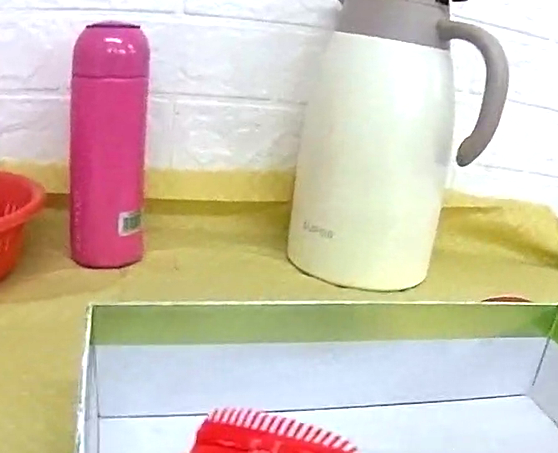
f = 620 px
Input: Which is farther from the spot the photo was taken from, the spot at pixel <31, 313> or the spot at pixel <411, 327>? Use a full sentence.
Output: Seen from the camera, of the spot at pixel <31, 313> and the spot at pixel <411, 327> the further one is the spot at pixel <31, 313>.
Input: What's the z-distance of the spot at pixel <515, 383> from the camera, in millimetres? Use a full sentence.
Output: The spot at pixel <515, 383> is at a depth of 368 millimetres.
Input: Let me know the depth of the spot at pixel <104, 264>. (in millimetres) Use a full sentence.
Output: The estimated depth of the spot at pixel <104, 264> from the camera is 499 millimetres.
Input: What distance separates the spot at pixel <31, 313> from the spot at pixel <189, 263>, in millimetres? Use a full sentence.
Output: Between the spot at pixel <31, 313> and the spot at pixel <189, 263>, the distance is 158 millimetres.
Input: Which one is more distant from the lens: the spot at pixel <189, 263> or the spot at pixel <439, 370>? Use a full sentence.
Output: From the camera's viewpoint, the farther of the spot at pixel <189, 263> and the spot at pixel <439, 370> is the spot at pixel <189, 263>.
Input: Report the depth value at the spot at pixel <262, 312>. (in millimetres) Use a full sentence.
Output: The spot at pixel <262, 312> has a depth from the camera of 310 millimetres.
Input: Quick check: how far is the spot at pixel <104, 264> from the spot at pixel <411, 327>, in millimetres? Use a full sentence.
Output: The spot at pixel <104, 264> and the spot at pixel <411, 327> sit about 274 millimetres from each other.
